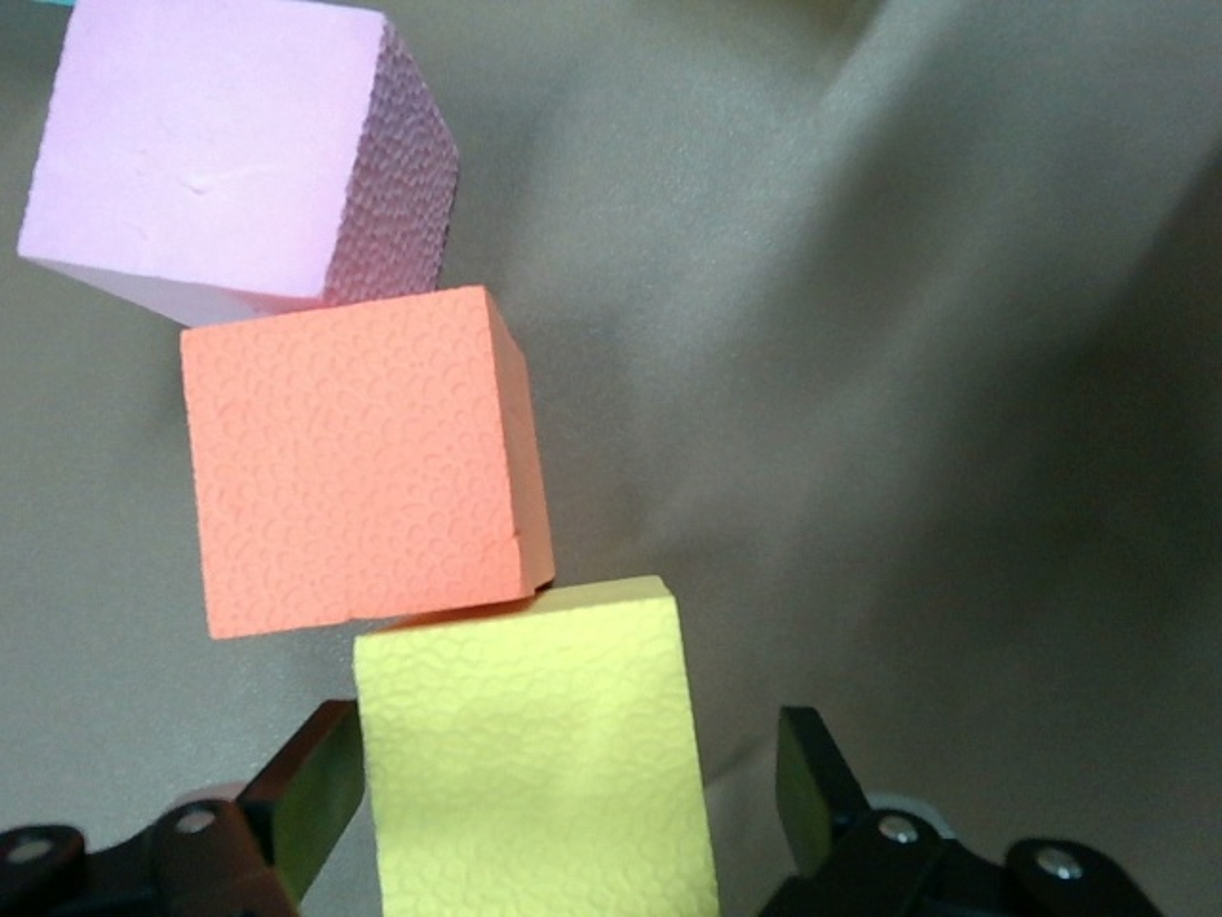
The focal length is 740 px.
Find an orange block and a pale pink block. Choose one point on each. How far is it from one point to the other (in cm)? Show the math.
Orange block: pixel (352, 461), depth ≈ 13.7 cm
Pale pink block: pixel (220, 153), depth ≈ 14.5 cm
Offset across the image ≈ 6.7 cm
Depth offset = 14.5 - 13.7 = 0.8 cm
Total distance = √(offset across the image² + depth offset²) = √(6.7² + 0.8²) = 6.7 cm
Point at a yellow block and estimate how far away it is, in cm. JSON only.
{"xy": [535, 755], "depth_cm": 13.1}
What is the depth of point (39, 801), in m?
0.196
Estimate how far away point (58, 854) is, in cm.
9.8
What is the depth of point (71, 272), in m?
0.152
